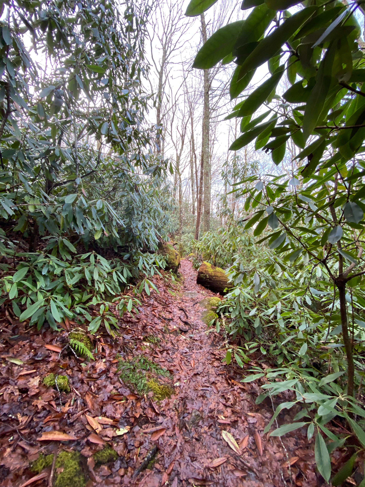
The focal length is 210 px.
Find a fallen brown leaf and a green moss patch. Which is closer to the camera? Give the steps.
Fallen brown leaf: pixel (56, 436), depth ≈ 102.1 cm
Green moss patch: pixel (144, 376), depth ≈ 140.1 cm
Comparison: 102.1 < 140.1
Closer: fallen brown leaf
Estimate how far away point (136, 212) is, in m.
1.93
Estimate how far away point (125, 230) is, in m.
1.94
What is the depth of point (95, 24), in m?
1.44
